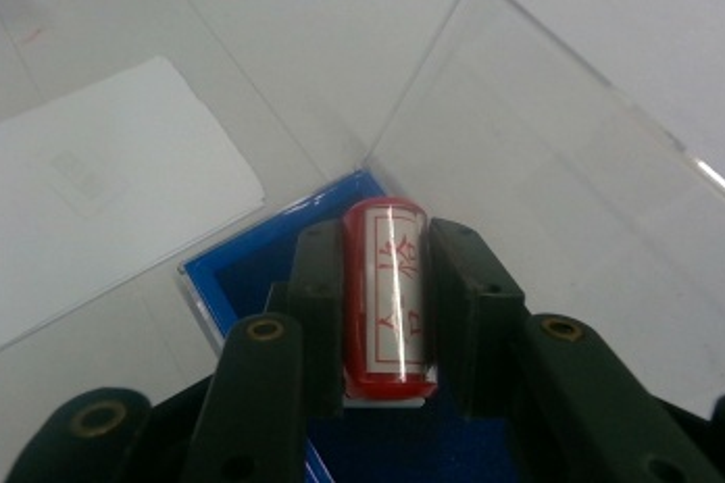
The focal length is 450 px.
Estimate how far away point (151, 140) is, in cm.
20.9
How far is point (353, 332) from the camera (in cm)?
8.6
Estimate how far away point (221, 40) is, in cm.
24.2
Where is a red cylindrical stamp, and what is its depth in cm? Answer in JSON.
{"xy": [390, 373], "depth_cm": 8.2}
